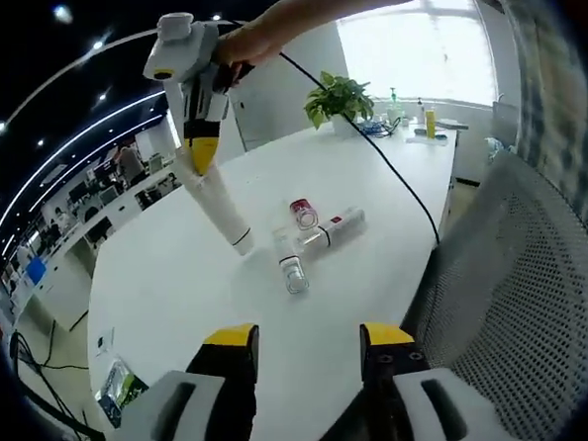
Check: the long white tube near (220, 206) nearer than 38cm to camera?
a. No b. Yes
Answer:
b.
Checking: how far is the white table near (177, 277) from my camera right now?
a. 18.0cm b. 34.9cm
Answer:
b.
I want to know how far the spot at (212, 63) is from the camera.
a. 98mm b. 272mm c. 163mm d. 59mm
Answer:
c.
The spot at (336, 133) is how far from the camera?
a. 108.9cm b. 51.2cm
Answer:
a.
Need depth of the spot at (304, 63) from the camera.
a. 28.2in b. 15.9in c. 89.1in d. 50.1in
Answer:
c.
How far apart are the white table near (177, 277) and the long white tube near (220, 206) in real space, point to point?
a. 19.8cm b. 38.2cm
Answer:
a.
